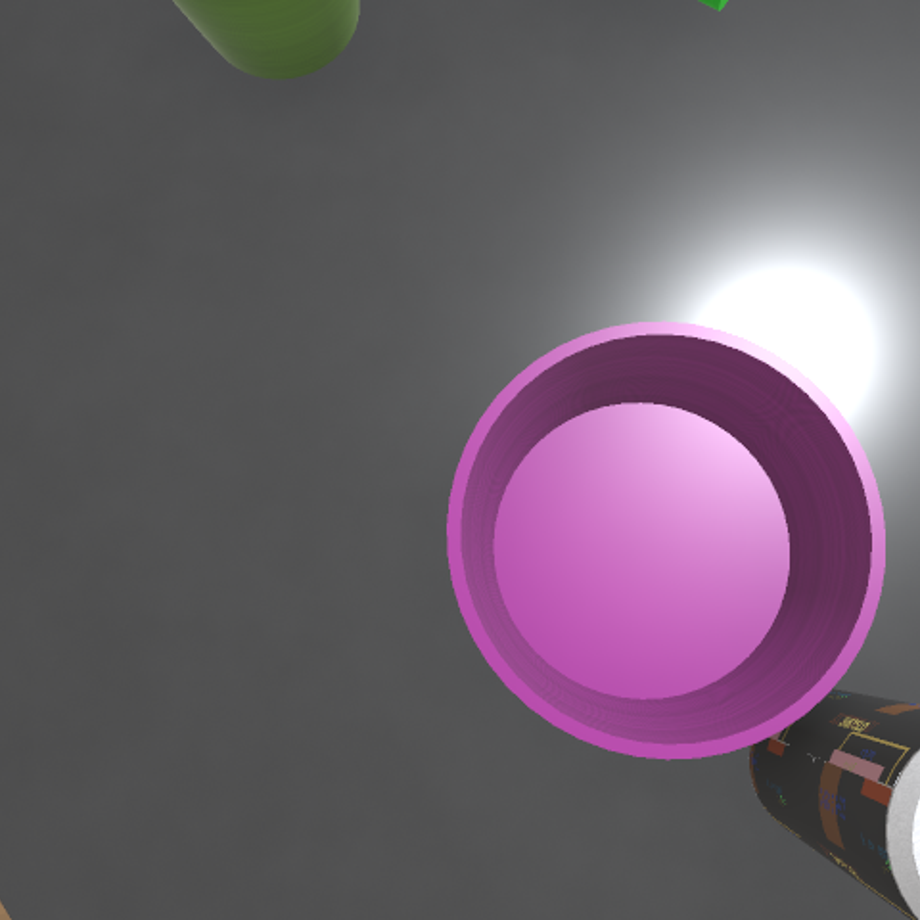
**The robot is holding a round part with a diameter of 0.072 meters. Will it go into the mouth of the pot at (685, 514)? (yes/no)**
yes

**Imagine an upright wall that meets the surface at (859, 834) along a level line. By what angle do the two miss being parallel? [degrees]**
0°

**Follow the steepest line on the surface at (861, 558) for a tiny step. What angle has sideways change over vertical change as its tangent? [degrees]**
9°

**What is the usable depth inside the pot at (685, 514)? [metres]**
0.056 meters

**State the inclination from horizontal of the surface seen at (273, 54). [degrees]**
80°

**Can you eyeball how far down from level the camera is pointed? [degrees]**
79°

